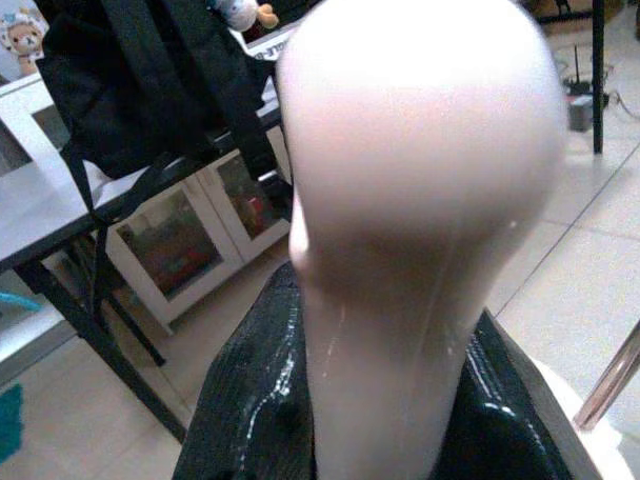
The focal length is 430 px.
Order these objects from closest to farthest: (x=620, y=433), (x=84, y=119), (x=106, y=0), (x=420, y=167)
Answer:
(x=420, y=167), (x=106, y=0), (x=84, y=119), (x=620, y=433)

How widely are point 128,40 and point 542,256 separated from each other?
0.954 metres

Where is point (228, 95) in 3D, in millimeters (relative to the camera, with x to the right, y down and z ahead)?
(-108, -172, 508)

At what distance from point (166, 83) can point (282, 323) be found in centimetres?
46.9

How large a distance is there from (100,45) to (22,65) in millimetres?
857

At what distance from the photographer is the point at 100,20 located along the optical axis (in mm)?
459

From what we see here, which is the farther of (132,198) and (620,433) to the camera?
(620,433)

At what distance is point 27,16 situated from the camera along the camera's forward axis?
1.101 m

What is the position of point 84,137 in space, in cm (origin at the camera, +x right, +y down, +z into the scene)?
(-30.2, -13.2, 55.0)

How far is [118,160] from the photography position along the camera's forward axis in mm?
573

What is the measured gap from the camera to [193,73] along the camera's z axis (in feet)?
1.632

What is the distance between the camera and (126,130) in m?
0.548

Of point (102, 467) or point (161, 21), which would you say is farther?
point (102, 467)

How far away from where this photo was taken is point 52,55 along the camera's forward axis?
520 millimetres

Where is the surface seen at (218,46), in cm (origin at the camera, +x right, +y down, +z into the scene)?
(-11.7, -22.2, 48.9)

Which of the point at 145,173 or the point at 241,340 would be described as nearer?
the point at 241,340

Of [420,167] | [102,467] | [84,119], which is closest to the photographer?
[420,167]

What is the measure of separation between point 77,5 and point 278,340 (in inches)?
21.25

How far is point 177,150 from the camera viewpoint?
53.8 centimetres

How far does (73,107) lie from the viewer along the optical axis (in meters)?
0.537

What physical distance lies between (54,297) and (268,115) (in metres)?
0.380

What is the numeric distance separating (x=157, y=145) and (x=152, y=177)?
42 millimetres

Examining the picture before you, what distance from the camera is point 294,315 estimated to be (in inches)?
2.62
